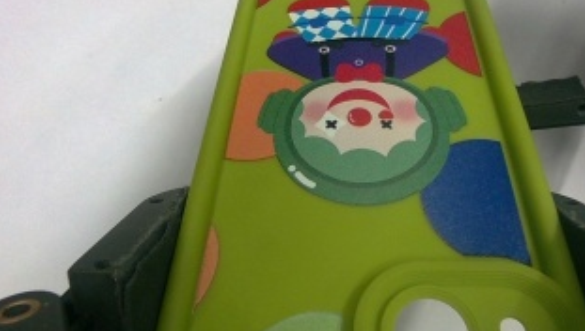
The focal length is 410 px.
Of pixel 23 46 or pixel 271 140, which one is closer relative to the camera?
pixel 271 140

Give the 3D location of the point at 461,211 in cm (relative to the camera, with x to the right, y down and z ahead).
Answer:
(3.3, 0.9, 7.6)

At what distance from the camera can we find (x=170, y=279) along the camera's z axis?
7.5 cm

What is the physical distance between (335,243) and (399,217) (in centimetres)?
1.3

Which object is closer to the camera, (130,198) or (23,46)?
(130,198)

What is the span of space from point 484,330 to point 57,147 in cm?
17.1

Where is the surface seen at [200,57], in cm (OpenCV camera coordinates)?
(-4.3, -5.1, 20.0)

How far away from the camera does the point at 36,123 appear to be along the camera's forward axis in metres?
0.178

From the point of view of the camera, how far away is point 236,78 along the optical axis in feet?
0.331

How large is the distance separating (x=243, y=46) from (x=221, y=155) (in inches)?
1.31

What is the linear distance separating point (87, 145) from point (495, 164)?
0.157 m

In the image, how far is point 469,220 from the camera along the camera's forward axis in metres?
0.075

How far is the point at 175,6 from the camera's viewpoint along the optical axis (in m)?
0.215

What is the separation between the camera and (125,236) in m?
0.072

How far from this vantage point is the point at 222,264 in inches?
3.02

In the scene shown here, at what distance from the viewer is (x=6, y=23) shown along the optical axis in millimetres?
203

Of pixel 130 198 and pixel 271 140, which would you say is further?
pixel 130 198

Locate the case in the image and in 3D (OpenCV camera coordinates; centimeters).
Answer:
(363, 192), at (1.4, 0.5, 8.1)
